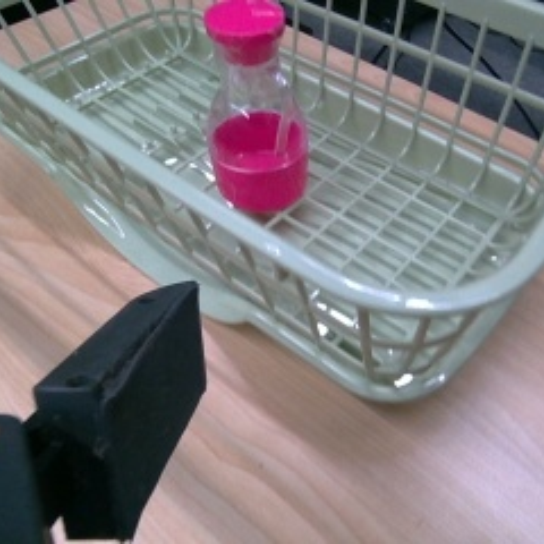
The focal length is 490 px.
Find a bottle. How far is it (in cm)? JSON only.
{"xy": [257, 107], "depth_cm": 28.4}
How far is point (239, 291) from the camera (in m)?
0.28
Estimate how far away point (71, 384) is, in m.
0.06
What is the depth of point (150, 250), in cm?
34.9
